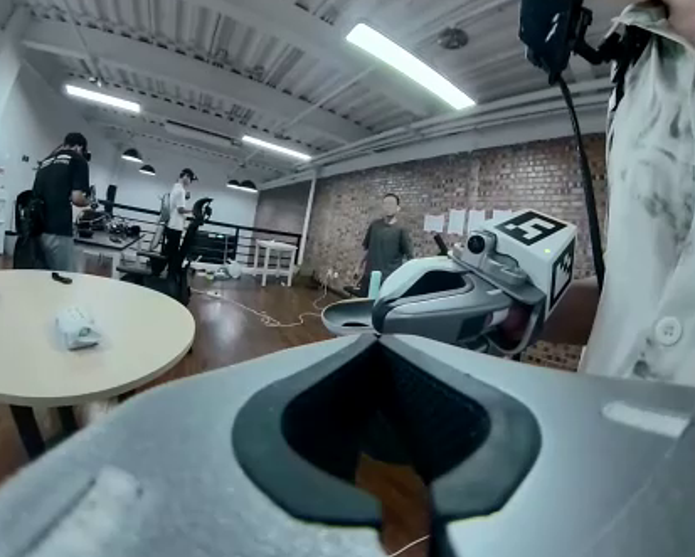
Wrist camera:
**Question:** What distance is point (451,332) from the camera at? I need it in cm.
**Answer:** 17.3 centimetres.

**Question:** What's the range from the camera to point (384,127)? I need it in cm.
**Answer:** 350.8 centimetres.

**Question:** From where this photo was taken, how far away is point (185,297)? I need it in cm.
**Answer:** 181.9 centimetres.

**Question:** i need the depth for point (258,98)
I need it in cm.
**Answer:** 270.3 centimetres.

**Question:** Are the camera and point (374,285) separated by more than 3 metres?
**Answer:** No.

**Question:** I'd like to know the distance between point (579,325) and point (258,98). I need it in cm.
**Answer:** 372.2 centimetres.

